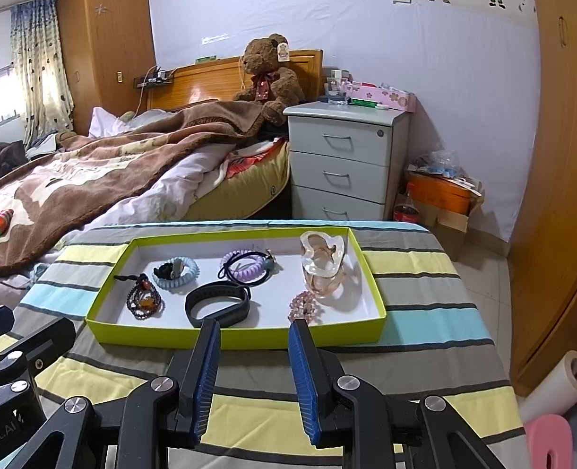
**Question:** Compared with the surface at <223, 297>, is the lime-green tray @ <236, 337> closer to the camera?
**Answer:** yep

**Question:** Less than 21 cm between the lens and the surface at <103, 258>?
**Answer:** nope

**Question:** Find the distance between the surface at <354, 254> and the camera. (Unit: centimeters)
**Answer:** 33.2

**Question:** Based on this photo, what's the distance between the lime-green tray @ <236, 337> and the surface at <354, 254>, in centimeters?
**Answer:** 17.1

